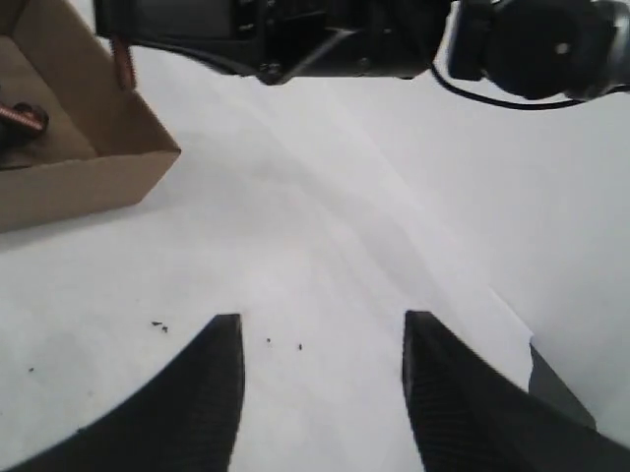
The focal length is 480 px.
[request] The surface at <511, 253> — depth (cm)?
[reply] 71.0 centimetres
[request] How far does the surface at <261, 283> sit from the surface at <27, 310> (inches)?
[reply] 6.4 inches
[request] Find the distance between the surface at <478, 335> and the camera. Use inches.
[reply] 23.0 inches
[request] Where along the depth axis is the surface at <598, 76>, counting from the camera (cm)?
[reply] 25.3 centimetres
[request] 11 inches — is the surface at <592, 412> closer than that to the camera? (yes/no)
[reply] no
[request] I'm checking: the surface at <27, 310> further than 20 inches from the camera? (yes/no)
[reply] no
